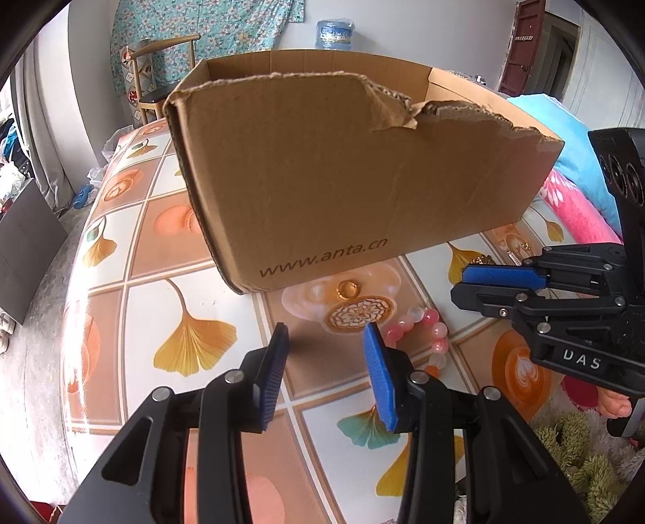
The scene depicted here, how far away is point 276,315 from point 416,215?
9.9 cm

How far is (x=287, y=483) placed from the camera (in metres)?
0.086

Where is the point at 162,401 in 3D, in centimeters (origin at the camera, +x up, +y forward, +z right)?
(-4.3, 6.0, -5.3)

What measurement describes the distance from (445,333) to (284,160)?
0.126 metres

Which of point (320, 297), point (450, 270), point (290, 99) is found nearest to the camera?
point (290, 99)

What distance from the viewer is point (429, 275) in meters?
0.164

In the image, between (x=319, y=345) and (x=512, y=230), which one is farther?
(x=512, y=230)

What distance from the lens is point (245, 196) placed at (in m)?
0.087

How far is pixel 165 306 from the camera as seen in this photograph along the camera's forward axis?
0.135 m

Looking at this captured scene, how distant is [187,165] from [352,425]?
134 mm

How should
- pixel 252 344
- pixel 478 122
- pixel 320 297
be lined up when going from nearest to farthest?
pixel 478 122 < pixel 252 344 < pixel 320 297

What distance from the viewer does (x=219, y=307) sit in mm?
139

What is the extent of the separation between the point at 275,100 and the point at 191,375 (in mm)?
133

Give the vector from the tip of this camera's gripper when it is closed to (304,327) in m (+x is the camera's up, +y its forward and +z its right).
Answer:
(0.003, 0.006, -0.010)

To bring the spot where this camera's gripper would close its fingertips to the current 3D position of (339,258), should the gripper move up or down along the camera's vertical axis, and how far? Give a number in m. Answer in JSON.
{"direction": "up", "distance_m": 0.043}

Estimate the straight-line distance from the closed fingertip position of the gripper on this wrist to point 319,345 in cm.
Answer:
0.6

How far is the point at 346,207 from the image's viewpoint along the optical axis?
0.112 m

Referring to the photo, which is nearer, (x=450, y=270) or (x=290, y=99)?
(x=290, y=99)

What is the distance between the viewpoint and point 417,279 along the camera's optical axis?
0.162 meters

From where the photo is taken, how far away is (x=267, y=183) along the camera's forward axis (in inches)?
3.38

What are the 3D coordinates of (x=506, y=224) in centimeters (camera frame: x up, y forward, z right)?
(5.0, 20.9, 19.6)

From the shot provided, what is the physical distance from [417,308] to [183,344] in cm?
14.0

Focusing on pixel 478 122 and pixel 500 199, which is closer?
pixel 478 122

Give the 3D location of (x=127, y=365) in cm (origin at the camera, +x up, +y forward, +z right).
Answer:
(-5.7, 10.8, -11.9)

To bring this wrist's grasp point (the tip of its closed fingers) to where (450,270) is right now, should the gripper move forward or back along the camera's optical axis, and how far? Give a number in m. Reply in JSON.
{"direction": "forward", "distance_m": 0.038}

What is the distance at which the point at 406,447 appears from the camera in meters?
0.099

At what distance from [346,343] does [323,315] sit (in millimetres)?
21
